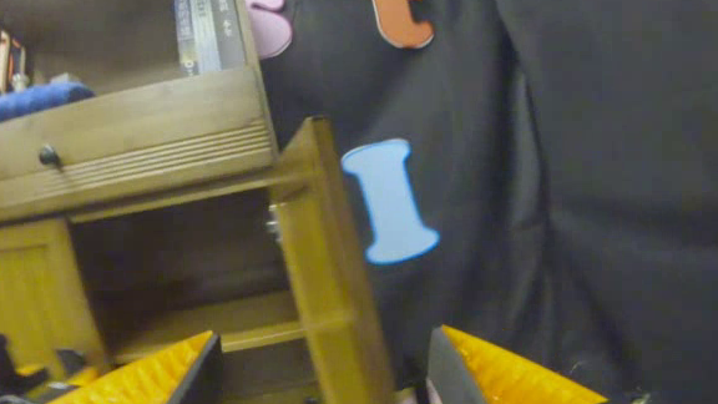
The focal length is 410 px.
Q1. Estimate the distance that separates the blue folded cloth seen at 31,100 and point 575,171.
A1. 112.1 centimeters

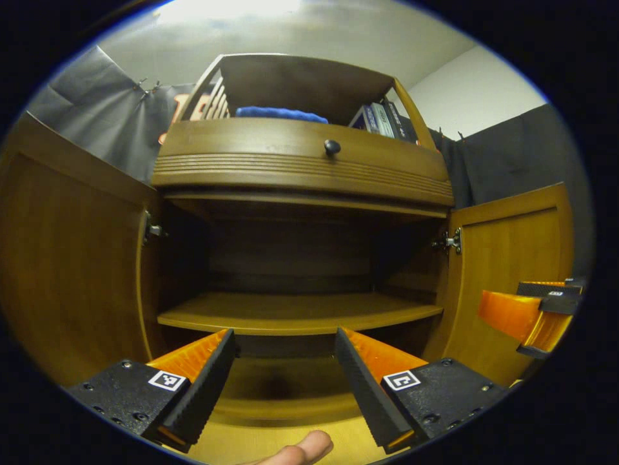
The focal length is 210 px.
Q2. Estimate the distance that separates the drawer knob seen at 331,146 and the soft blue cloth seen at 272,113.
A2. 14.2 centimeters

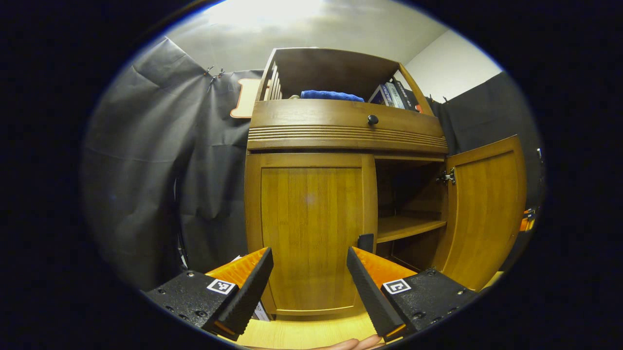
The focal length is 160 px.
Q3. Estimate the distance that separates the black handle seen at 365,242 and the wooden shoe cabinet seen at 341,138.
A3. 23.5 centimeters

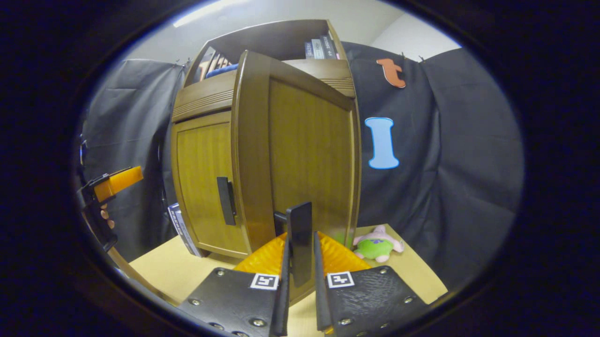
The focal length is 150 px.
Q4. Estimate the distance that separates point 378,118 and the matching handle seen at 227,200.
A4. 78.3 centimeters

